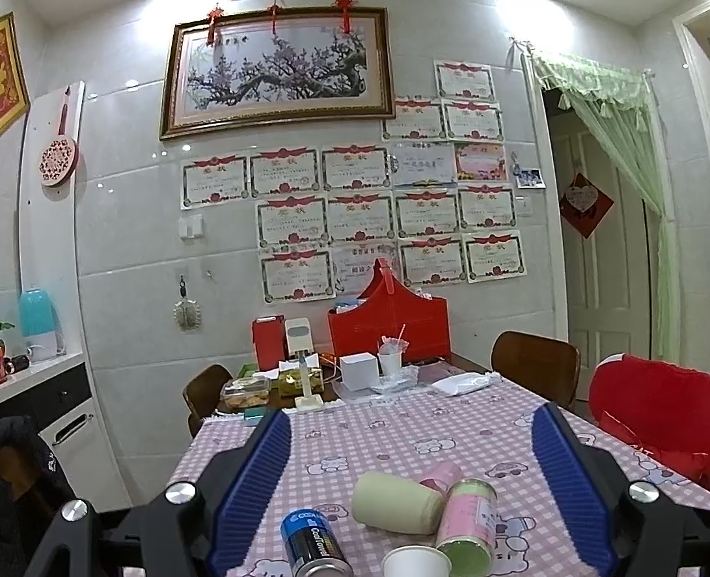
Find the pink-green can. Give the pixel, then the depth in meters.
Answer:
(465, 529), 0.368 meters

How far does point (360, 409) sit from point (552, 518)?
0.613 m

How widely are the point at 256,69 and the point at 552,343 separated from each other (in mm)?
1543

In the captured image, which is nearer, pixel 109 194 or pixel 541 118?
pixel 109 194

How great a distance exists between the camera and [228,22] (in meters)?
1.458

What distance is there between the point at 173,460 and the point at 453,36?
90.05 inches

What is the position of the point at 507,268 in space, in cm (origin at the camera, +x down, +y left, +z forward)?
(-9.1, -65.9, 166.5)

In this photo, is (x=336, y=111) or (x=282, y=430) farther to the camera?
(x=336, y=111)

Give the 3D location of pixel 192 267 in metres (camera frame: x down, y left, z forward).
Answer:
(-0.087, 0.642, 1.500)

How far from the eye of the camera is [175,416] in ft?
4.919

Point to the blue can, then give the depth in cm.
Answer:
(317,547), 37.3 cm

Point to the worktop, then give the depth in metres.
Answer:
(470, 412), 0.864 metres

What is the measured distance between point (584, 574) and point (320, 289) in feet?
4.433

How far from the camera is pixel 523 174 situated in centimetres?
166.6

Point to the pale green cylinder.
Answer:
[395,501]

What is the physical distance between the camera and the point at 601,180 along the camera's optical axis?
2.144 m

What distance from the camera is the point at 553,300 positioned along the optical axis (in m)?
1.703

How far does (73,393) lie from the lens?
1286mm

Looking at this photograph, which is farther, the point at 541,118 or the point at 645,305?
the point at 645,305

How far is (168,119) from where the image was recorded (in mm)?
1448

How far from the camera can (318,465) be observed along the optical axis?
708 millimetres
